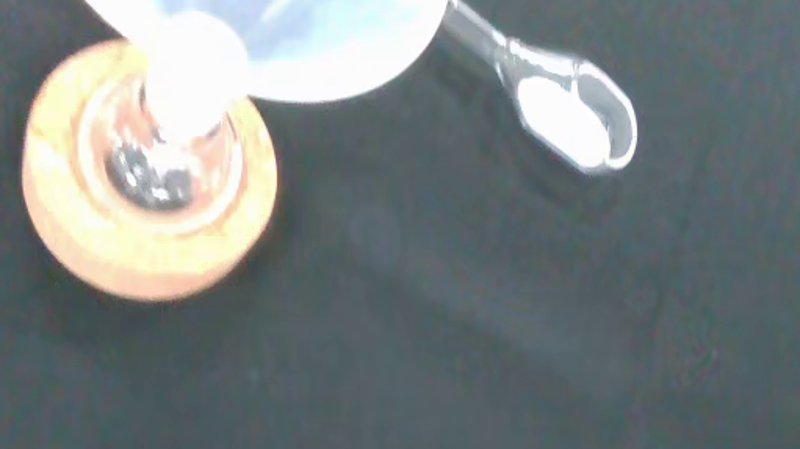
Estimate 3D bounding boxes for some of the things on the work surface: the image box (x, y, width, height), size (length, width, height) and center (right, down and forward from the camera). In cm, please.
round wooden base: [22, 39, 255, 263], [7.8, 7.4, 3.1], [-8.5, -1.2, 33.0] cm

